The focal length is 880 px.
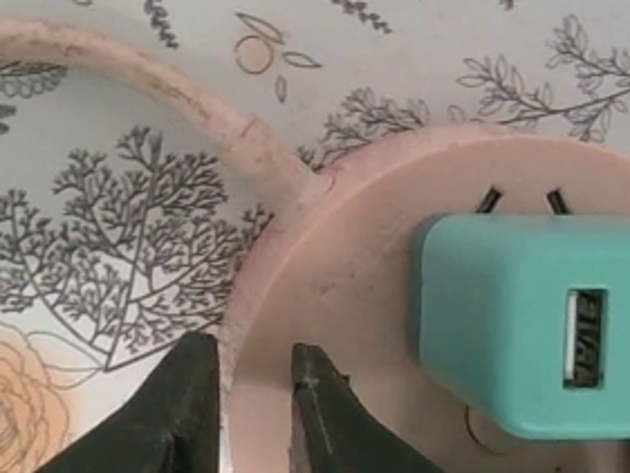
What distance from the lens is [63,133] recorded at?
0.519 feet

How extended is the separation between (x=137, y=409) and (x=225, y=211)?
0.234 ft

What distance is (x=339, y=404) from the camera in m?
0.11

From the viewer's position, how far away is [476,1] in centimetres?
18.3

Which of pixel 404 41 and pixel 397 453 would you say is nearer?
pixel 397 453

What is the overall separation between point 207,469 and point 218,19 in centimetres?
8.7

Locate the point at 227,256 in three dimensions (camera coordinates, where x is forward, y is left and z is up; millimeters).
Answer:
(175, 18, -4)

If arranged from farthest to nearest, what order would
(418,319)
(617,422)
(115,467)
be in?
(418,319), (617,422), (115,467)

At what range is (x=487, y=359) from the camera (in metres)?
0.12

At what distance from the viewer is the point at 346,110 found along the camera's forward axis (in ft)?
0.58

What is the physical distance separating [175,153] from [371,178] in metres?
0.04

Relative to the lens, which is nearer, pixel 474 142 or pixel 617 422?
pixel 617 422

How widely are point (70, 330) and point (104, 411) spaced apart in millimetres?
18

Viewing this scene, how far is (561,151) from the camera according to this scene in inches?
6.23

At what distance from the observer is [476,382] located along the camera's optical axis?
4.64 inches

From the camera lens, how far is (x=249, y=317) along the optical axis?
149mm

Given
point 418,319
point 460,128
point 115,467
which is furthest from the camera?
point 460,128

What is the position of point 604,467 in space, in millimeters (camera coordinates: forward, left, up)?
(158, -51, -41)

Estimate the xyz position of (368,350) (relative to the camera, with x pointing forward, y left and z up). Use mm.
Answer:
(150, -9, -19)

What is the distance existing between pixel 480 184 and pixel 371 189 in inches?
0.80

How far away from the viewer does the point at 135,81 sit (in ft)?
0.53

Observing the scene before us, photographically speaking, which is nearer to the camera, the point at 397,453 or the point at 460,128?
the point at 397,453

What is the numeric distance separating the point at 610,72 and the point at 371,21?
5.8 centimetres
